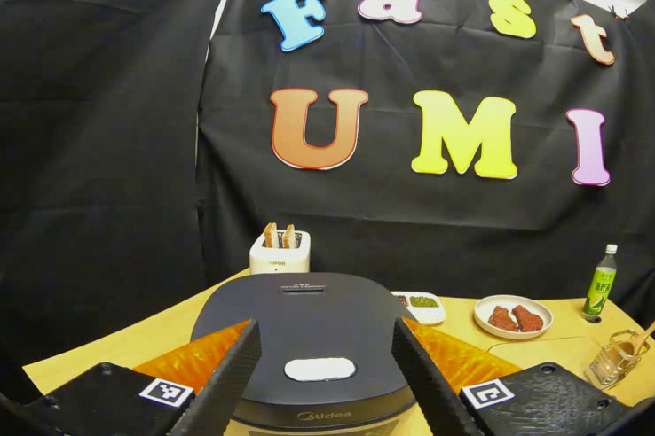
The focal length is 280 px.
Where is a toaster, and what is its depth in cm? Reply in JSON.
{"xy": [280, 252], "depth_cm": 59.7}
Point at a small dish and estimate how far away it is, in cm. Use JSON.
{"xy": [423, 305], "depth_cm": 65.6}
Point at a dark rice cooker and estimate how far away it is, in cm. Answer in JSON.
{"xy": [304, 314], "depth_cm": 27.1}
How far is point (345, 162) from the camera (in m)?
0.905
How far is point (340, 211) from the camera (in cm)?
91.2
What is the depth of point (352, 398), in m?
0.152
